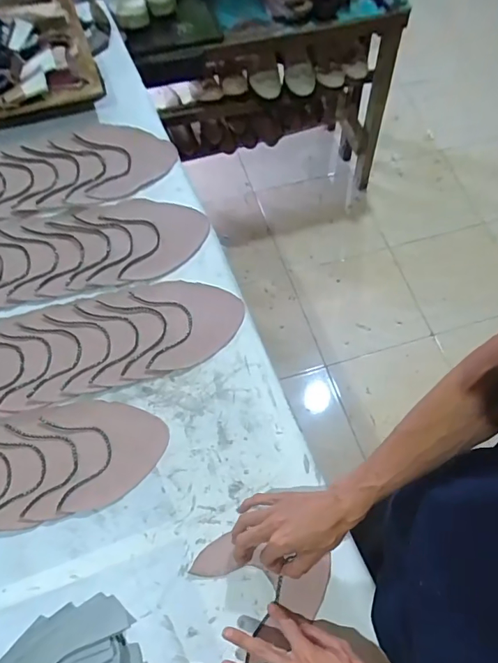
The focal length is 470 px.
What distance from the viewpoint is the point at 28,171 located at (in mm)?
974

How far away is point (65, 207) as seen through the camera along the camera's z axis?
3.011 feet

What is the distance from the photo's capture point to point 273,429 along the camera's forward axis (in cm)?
67.8

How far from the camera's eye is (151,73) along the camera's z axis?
143.9 centimetres

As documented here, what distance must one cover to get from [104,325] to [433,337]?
1243 millimetres

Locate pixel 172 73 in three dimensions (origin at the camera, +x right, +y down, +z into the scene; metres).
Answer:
(-0.185, -0.628, 1.442)

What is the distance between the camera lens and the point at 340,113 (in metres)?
1.910

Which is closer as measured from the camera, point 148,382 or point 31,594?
point 31,594

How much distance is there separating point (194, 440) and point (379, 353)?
111.5 centimetres

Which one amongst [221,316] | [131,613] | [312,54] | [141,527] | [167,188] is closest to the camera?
[131,613]

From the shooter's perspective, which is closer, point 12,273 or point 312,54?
point 12,273

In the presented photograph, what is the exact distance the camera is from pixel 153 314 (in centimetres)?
79.6

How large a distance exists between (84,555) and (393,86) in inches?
93.37

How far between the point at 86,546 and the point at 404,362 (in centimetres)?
129.6

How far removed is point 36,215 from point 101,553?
1.946ft

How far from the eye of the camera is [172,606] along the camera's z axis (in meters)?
0.548

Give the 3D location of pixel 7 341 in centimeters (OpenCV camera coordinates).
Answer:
(-37.0, 3.0, 77.9)

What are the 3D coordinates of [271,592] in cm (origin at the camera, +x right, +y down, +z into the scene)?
(2.8, 34.4, 55.1)

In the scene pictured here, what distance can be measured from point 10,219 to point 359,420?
3.523 feet

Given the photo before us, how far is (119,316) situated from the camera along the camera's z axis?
0.792m

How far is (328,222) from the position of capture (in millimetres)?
1951

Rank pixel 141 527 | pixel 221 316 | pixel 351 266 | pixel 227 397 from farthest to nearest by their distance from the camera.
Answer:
1. pixel 351 266
2. pixel 221 316
3. pixel 227 397
4. pixel 141 527

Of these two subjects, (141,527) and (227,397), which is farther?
(227,397)
